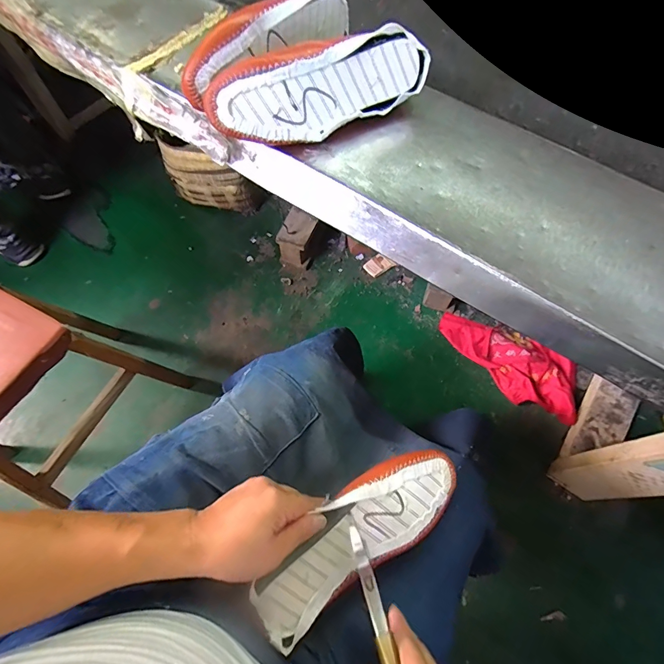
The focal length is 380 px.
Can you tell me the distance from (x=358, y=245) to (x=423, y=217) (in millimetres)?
863

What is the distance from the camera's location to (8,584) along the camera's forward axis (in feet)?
0.90

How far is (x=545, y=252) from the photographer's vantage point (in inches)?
16.05

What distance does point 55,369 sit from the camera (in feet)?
3.27

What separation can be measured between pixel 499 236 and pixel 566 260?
2.85 inches

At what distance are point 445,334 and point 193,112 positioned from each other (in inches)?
33.98

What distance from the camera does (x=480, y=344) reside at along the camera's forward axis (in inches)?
43.23

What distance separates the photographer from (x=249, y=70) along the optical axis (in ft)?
1.35

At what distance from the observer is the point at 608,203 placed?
43.5cm

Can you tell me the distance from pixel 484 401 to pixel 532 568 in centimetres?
39.3

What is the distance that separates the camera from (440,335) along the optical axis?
1.13 m

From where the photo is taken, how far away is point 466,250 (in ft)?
1.32

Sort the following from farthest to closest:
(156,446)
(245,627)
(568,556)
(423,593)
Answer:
(568,556)
(156,446)
(423,593)
(245,627)

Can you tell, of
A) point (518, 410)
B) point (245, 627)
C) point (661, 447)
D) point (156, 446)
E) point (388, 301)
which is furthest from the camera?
point (388, 301)

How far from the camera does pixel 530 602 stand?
0.85 meters

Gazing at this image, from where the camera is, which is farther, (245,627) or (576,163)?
(576,163)

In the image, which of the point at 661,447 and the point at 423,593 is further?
the point at 661,447

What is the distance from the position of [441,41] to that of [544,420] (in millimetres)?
889

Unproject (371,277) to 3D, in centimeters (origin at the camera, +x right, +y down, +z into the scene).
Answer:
(12.6, -17.5, 121.7)

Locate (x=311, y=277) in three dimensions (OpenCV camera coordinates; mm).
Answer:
(-64, -174, 1218)

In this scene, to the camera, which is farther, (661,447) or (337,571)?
(661,447)

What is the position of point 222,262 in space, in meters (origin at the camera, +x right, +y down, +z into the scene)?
(-0.353, -0.226, 1.232)

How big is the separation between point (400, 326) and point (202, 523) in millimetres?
893
